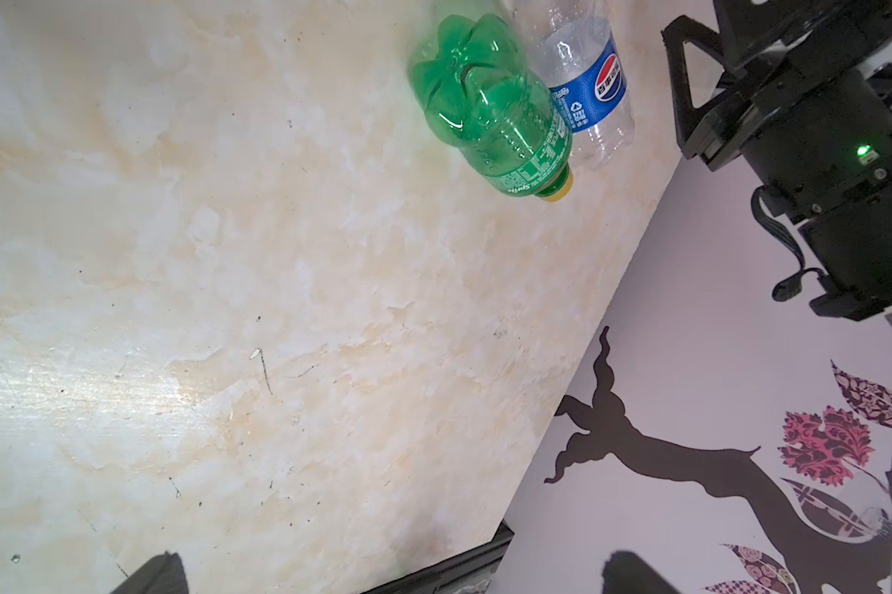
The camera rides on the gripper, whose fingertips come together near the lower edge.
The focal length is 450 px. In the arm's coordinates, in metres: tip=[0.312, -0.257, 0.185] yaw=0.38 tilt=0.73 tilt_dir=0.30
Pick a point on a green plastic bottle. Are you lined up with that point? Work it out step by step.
Green plastic bottle: at (477, 88)
Where the gripper would land if lowered straight down: (132, 296)
Gap right in the picture ≈ 0.189 m
Gap up in the picture ≈ 0.076 m
Picture right, in the arm's axes = (cos(yaw), sin(yaw)) = (cos(0.38), sin(0.38)) = (0.929, 0.371)
Picture up, in the arm's axes = (-sin(yaw), cos(yaw)) = (-0.371, 0.929)
Move = gap right × picture right + gap up × picture up = 0.189 × (0.929, 0.371) + 0.076 × (-0.371, 0.929) = (0.147, 0.141) m
New position = tip + move = (0.312, -0.257) + (0.147, 0.141) = (0.459, -0.116) m
Distance to move = √(0.147² + 0.141²) = 0.204 m
Lined up (within 0.02 m)? 0.204 ≥ 0.02, so no
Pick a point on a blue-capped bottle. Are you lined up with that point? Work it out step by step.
Blue-capped bottle: at (562, 8)
Where the gripper would land if lowered straight down: (132, 296)
Gap right in the picture ≈ 0.265 m
Gap up in the picture ≈ 0.115 m
Picture right, in the arm's axes = (cos(yaw), sin(yaw)) = (cos(0.38), sin(0.38)) = (0.929, 0.371)
Picture up, in the arm's axes = (-sin(yaw), cos(yaw)) = (-0.371, 0.929)
Move = gap right × picture right + gap up × picture up = 0.265 × (0.929, 0.371) + 0.115 × (-0.371, 0.929) = (0.204, 0.205) m
New position = tip + move = (0.312, -0.257) + (0.204, 0.205) = (0.516, -0.052) m
Distance to move = √(0.204² + 0.205²) = 0.289 m
Lined up (within 0.02 m)? 0.289 ≥ 0.02, so no
